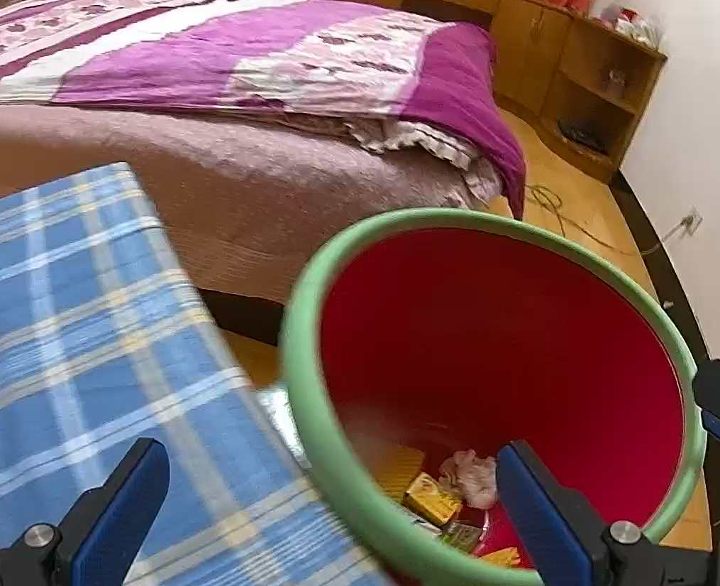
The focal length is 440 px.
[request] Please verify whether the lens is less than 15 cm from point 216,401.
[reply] no
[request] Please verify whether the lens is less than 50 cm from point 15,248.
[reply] yes
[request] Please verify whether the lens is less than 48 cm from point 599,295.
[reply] yes
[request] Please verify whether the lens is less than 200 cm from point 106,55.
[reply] yes
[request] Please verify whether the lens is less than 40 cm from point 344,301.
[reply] yes
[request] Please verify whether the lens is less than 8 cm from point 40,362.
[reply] no
